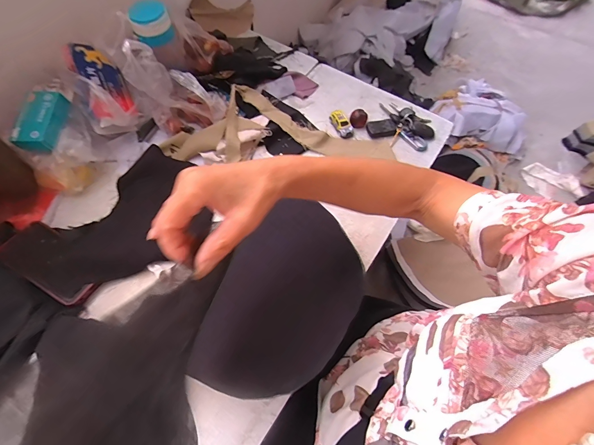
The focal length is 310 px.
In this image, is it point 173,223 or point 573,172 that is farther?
point 573,172

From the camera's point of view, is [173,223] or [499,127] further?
[499,127]

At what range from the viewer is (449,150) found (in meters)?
1.051

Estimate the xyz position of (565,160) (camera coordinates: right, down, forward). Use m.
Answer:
(0.932, -0.217, 1.066)

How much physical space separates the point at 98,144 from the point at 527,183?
4.117 ft

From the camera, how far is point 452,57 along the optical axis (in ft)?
4.476

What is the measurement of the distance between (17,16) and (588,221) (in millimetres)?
827

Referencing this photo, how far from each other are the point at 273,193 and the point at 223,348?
0.201 metres

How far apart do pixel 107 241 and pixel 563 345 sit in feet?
1.881

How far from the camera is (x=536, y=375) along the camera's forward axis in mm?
196

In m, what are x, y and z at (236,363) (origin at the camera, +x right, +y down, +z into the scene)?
(-0.068, 0.160, 0.347)

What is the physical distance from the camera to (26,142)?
1.623ft

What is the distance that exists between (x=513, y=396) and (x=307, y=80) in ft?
2.155

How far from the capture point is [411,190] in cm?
34.0

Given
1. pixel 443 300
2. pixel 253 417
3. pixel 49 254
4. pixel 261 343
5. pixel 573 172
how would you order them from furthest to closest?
pixel 573 172 → pixel 443 300 → pixel 49 254 → pixel 253 417 → pixel 261 343

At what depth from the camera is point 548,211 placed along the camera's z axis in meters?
0.253

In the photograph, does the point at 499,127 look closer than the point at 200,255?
No

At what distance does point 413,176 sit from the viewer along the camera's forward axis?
34.1 centimetres

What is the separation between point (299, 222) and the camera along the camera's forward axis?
1.343 feet

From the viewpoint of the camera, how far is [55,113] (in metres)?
0.522

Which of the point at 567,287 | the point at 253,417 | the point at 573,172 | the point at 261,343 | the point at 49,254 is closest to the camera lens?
the point at 567,287

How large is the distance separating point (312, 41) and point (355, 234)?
43.05 inches

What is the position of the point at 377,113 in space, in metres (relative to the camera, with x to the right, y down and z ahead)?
(0.169, -0.232, 0.650)
